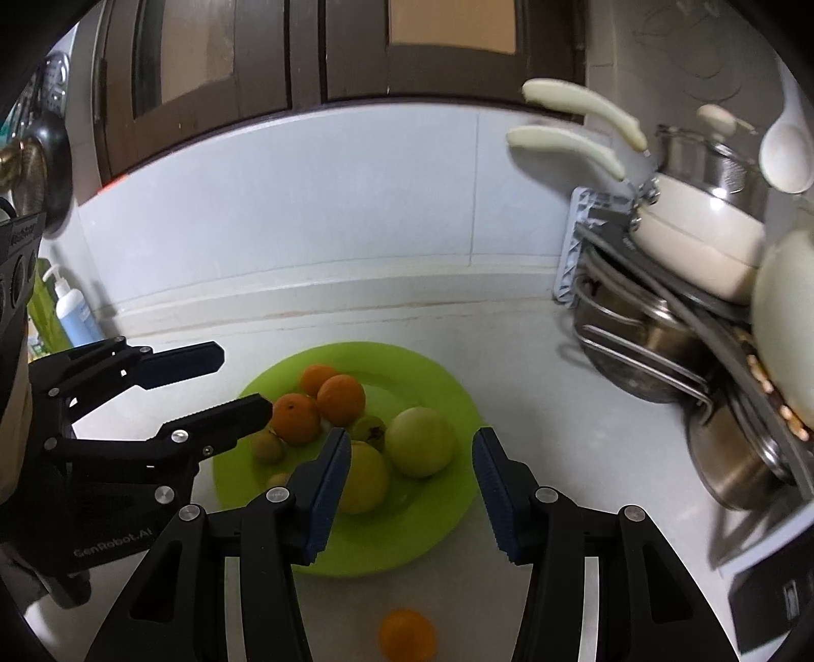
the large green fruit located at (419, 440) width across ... 4.8 centimeters
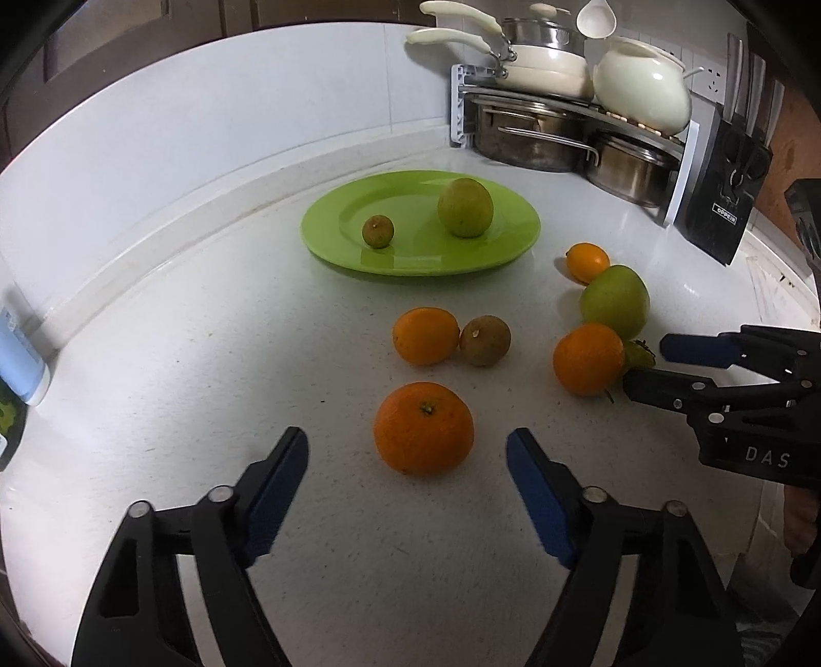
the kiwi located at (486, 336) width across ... 3.0 centimeters
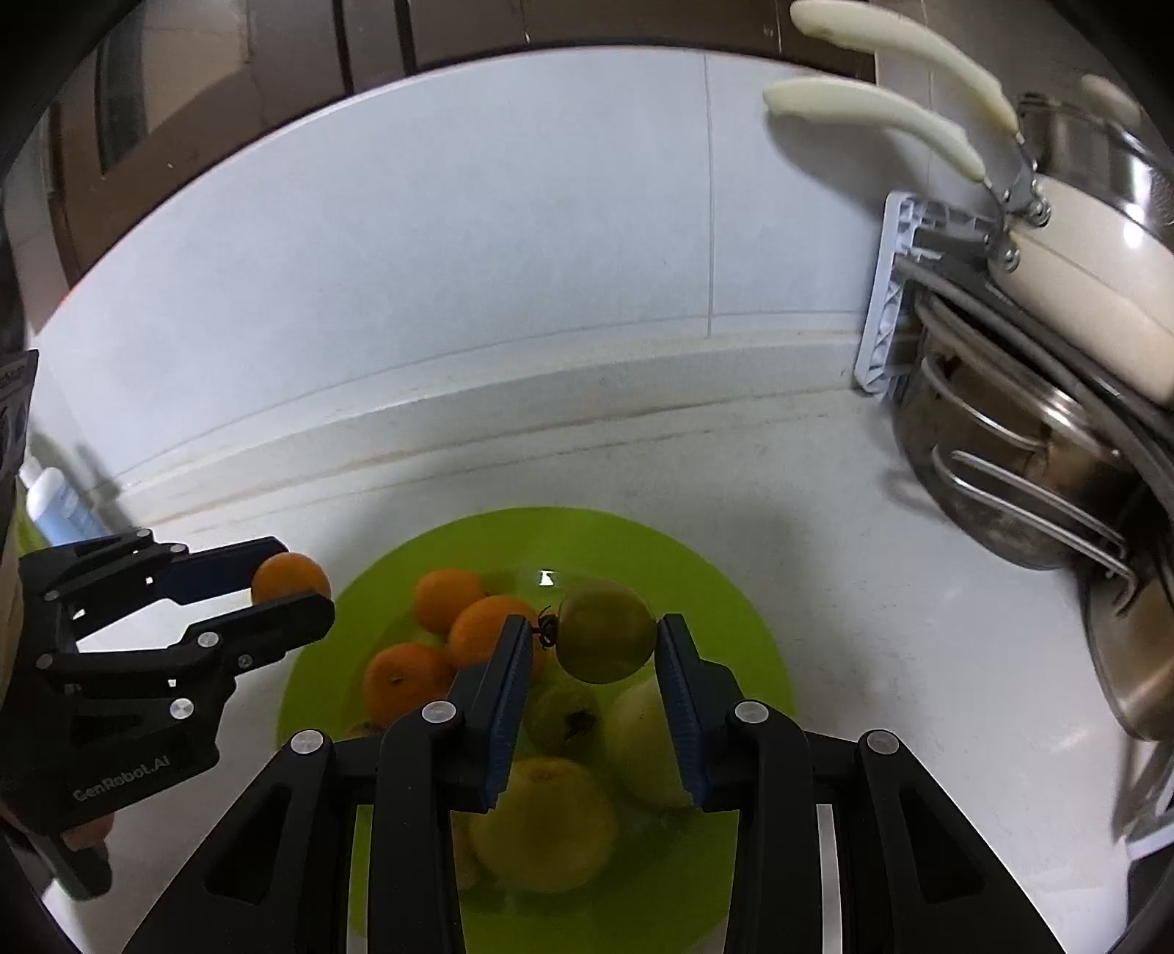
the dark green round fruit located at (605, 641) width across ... 2.6 centimeters
